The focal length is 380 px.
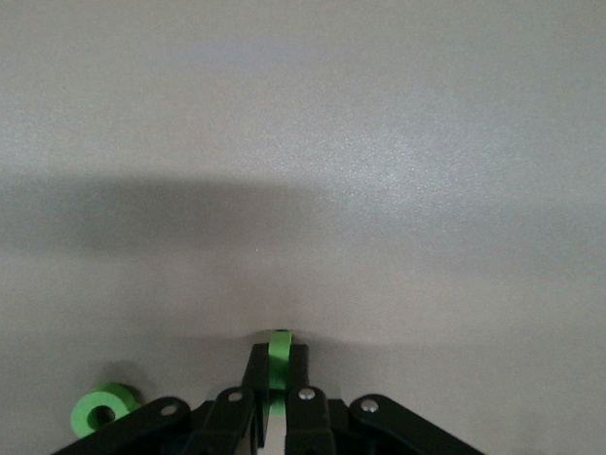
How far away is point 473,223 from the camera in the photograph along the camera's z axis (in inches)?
6.54

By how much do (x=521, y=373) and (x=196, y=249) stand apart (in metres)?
0.16

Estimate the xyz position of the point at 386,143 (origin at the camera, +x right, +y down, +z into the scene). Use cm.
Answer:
(3.5, -3.6, 16.0)

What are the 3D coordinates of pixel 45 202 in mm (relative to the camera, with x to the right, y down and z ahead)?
(-105, -10, 153)

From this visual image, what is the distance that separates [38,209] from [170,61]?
81 millimetres

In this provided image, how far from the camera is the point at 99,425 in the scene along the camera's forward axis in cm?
16.3

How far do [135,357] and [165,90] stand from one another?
0.372 ft

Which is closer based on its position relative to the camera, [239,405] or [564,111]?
[239,405]

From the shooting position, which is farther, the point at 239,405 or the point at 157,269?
the point at 157,269

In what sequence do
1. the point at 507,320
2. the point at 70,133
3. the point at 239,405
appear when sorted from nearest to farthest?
the point at 239,405 < the point at 70,133 < the point at 507,320

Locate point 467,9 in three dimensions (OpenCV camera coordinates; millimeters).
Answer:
(69, -92, 156)

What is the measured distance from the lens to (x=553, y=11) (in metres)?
0.16

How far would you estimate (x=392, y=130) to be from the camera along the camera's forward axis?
16.0cm

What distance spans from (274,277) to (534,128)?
131 mm

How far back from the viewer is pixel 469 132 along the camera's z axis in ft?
0.53

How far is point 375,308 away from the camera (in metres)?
0.17

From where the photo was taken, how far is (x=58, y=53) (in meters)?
0.15

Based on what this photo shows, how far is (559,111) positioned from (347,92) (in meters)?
0.10

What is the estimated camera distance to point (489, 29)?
0.16 metres

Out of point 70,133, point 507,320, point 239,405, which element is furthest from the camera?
point 507,320

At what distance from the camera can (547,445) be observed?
7.10 inches

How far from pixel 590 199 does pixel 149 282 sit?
0.20 meters

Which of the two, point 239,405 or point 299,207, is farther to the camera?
point 299,207
